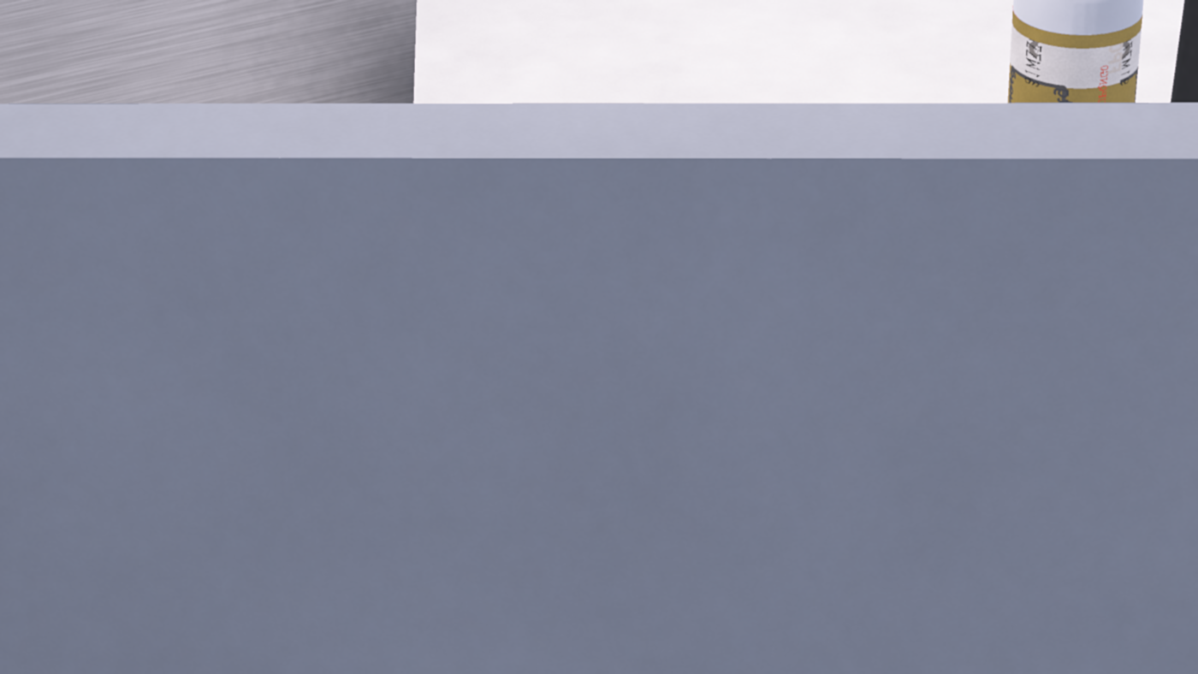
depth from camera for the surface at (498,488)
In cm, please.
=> About 41.6 cm
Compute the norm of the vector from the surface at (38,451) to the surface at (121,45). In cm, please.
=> About 38.7 cm
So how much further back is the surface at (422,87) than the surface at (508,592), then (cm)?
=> About 67.8 cm
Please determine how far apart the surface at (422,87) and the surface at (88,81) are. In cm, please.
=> About 33.0 cm
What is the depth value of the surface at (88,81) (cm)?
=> About 78.8 cm
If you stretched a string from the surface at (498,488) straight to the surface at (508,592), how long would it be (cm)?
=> About 2.2 cm
